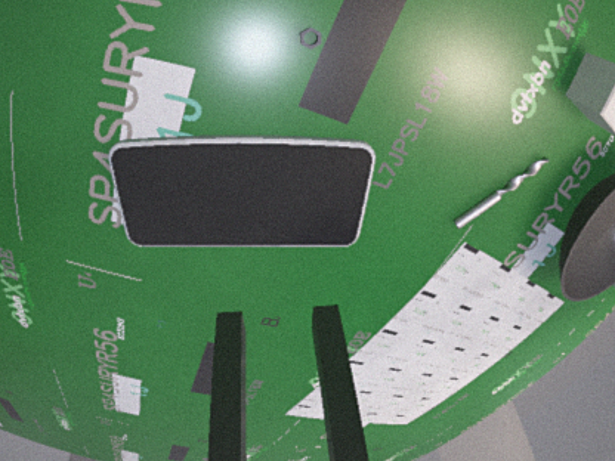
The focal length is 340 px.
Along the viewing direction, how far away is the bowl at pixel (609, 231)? Maybe 251 mm.
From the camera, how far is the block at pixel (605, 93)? Approximately 143 mm.
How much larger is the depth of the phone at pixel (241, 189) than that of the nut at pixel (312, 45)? Just about 39 mm.
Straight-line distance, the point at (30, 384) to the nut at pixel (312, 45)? 494 mm or so.
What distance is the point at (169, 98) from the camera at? Estimated at 158 mm.
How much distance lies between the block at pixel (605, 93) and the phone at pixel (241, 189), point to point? Around 231 mm, point to point.
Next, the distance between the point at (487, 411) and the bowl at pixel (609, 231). roughly 403 mm
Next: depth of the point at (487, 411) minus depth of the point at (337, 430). 433 mm.
